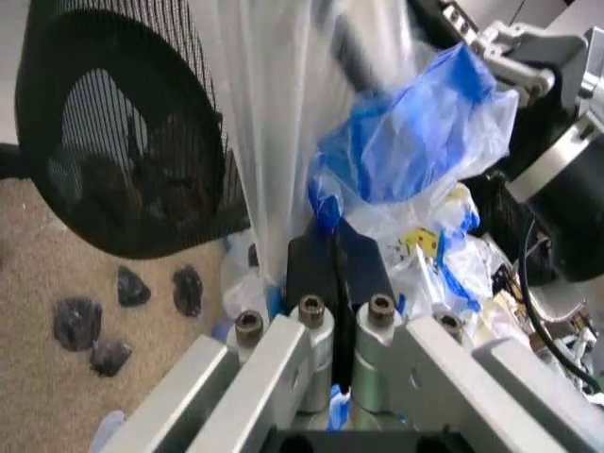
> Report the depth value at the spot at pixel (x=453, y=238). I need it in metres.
Close to 0.750 m.
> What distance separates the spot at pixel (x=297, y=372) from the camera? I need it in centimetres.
7.7 cm from the camera.
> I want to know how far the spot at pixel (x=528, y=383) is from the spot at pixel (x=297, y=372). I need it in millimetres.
Looks like 51 mm.
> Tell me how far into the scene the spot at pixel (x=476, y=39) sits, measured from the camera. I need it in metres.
The spot at pixel (x=476, y=39) sits about 0.207 m away.
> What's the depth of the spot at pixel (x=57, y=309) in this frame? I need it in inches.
About 16.4 in from the camera.
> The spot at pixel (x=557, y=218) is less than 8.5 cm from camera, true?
no
